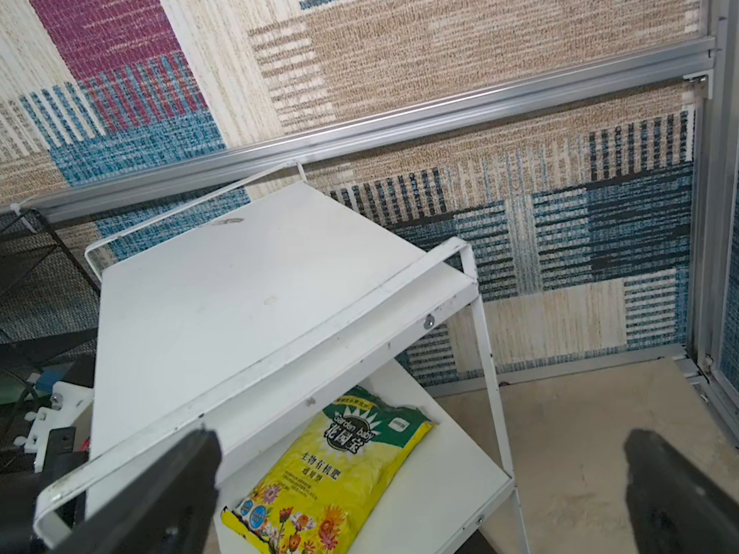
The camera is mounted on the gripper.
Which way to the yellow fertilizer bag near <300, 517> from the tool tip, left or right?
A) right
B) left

B) left

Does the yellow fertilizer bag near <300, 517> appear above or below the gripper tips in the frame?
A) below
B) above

A) below

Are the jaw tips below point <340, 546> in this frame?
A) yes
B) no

B) no

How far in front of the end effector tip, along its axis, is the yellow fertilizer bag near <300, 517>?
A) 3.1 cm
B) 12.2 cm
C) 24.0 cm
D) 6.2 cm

B) 12.2 cm

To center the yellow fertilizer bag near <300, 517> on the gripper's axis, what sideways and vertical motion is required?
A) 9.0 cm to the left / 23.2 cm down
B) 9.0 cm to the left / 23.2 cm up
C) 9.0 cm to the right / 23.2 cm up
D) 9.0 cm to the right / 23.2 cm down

A) 9.0 cm to the left / 23.2 cm down

